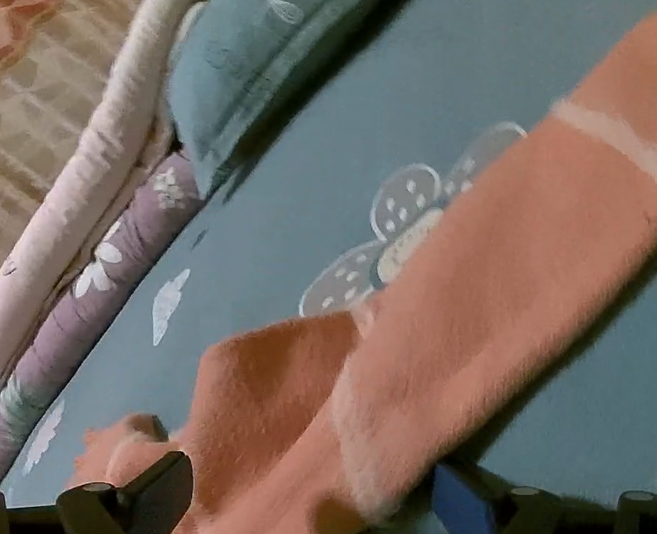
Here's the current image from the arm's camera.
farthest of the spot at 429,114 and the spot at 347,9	spot at 347,9
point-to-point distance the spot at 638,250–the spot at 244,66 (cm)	56.6
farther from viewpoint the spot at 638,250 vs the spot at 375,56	spot at 375,56
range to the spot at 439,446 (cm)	12.4
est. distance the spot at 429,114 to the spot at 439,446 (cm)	25.9
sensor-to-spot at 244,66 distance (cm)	60.1
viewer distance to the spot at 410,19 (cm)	54.3
